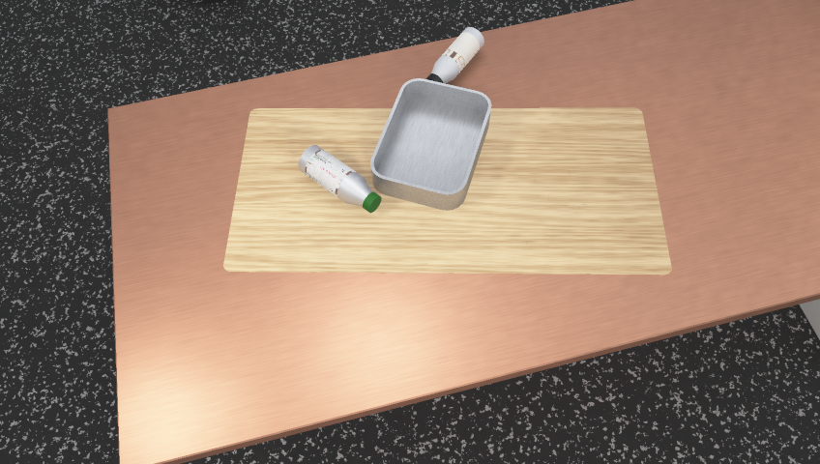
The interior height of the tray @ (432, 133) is 42 mm.
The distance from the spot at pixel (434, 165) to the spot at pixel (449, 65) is 186 mm.
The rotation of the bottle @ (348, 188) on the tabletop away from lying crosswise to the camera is 39 degrees.
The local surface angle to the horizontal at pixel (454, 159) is 0 degrees.
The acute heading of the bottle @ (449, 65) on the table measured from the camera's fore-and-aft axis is 38 degrees.
